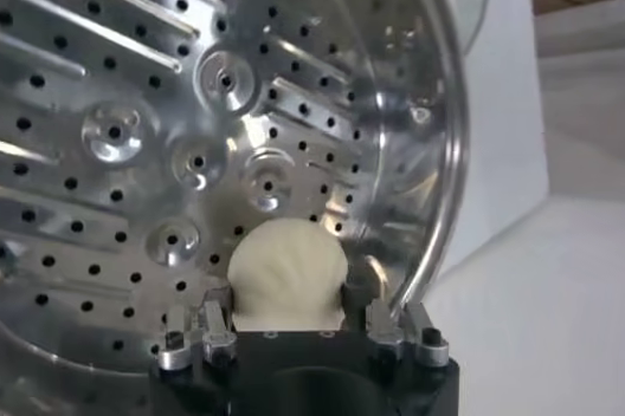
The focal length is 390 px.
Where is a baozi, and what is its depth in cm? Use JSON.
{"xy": [284, 268], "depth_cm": 23.2}
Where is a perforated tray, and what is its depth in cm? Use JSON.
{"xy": [116, 158], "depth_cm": 22.0}
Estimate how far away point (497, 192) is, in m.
0.595
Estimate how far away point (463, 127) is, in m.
0.232
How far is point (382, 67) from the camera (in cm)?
26.9
